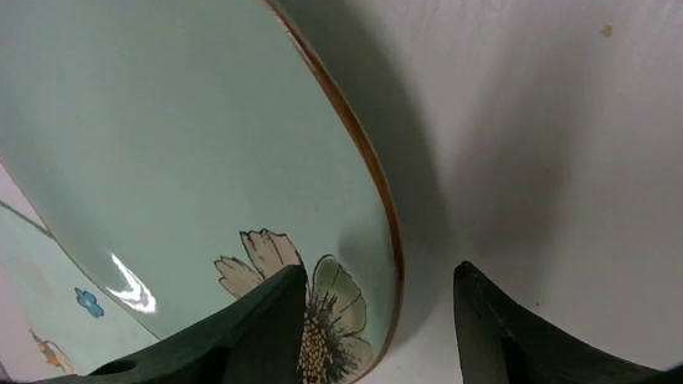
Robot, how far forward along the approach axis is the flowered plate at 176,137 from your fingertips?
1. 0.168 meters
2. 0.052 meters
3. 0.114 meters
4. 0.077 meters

2

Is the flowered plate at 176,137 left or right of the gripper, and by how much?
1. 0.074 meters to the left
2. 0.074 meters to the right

1

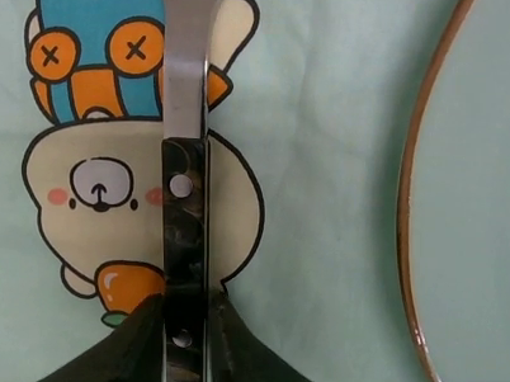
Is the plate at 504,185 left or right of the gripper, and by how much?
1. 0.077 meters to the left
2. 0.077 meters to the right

2

